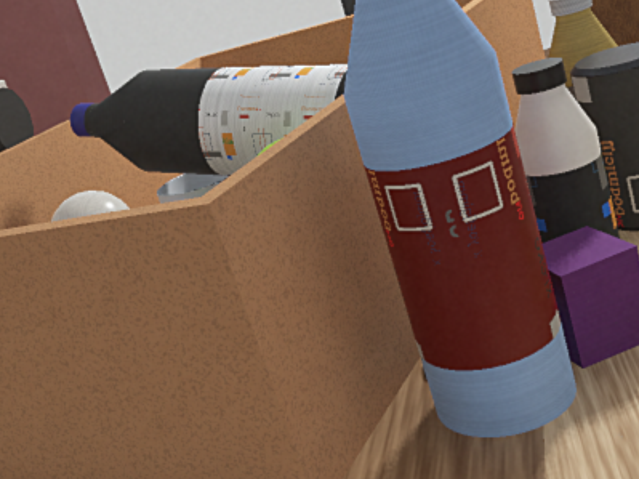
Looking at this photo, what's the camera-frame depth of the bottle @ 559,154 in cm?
54.5 cm.
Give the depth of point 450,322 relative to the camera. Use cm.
45.6 cm.
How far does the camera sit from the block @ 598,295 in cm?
50.3 cm.
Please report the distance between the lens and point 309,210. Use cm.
47.7 cm.
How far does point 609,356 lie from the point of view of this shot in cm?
51.4 cm.
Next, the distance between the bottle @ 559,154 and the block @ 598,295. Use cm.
9.1 cm.
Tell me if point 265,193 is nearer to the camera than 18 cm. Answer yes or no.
No.
